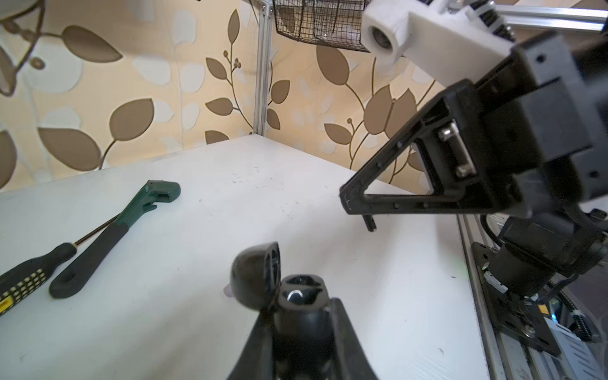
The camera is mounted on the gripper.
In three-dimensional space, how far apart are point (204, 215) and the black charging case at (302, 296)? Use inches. approximately 13.6 inches
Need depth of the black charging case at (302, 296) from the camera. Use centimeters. approximately 7.9 centimeters
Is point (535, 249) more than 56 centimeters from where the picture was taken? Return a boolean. false
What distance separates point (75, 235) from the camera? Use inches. approximately 11.7 inches
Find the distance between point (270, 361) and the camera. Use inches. approximately 2.6 inches
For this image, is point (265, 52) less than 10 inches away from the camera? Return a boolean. false
